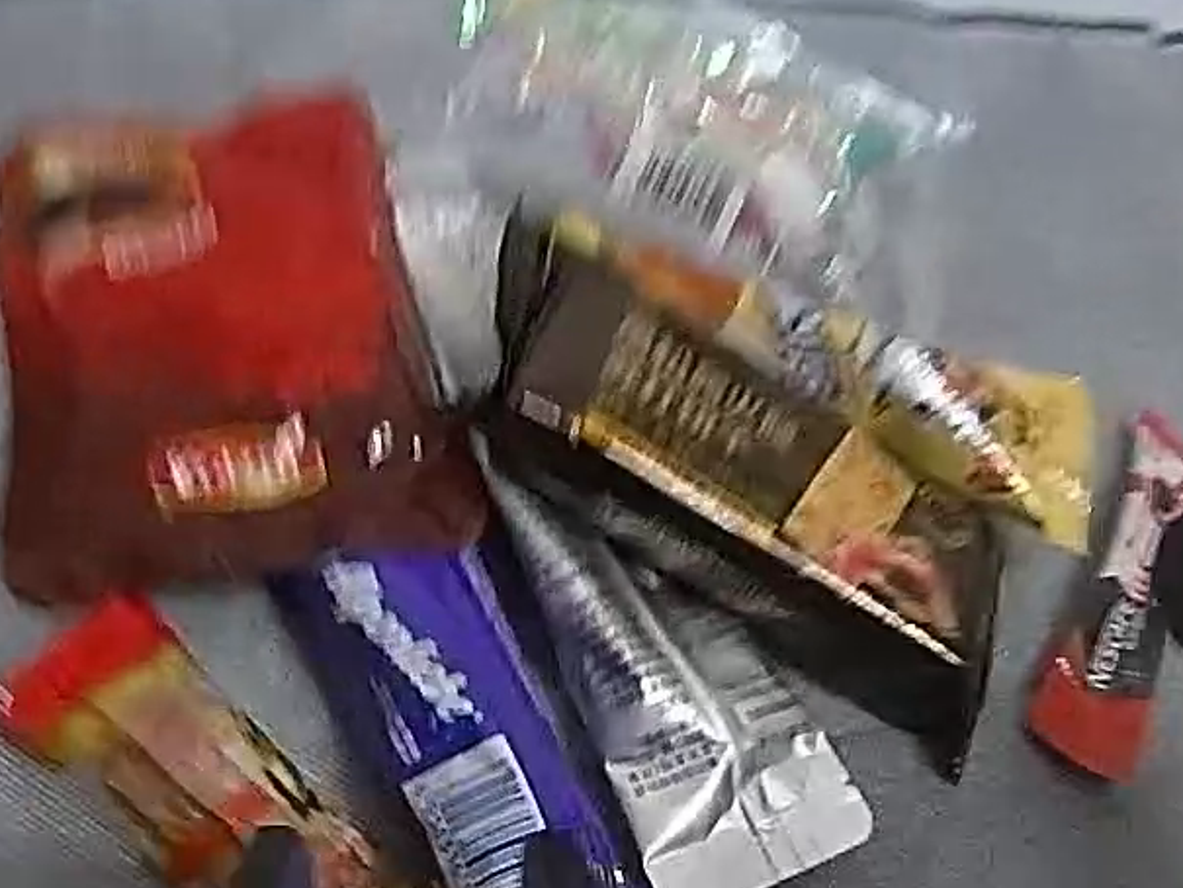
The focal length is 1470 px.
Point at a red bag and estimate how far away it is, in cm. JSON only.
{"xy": [200, 343], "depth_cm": 24.5}
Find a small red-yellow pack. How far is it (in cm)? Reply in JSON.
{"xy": [190, 773], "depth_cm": 20.4}
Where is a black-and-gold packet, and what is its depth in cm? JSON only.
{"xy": [757, 460], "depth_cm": 24.4}
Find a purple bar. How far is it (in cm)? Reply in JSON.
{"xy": [444, 734], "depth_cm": 21.1}
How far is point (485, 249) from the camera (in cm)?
28.5
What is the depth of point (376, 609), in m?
0.223
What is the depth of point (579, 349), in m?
0.241
